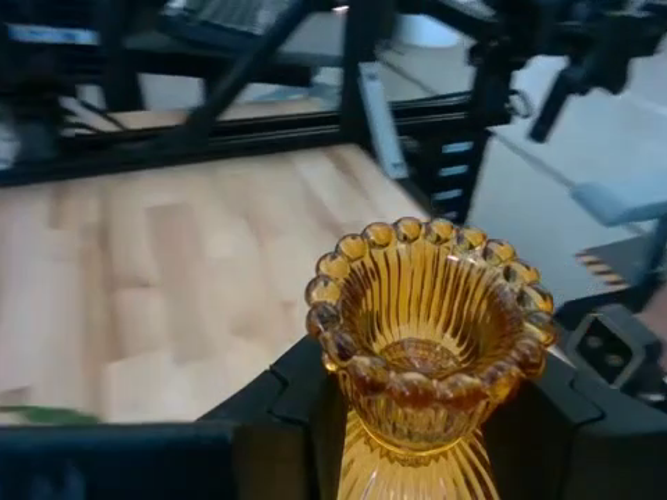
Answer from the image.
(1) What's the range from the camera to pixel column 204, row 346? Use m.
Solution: Approximately 0.342 m.
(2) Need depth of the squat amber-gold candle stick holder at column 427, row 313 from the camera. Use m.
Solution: The squat amber-gold candle stick holder at column 427, row 313 sits about 0.089 m away.
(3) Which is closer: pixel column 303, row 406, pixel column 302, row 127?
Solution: Going with pixel column 303, row 406.
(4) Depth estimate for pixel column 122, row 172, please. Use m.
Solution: Looks like 0.532 m.
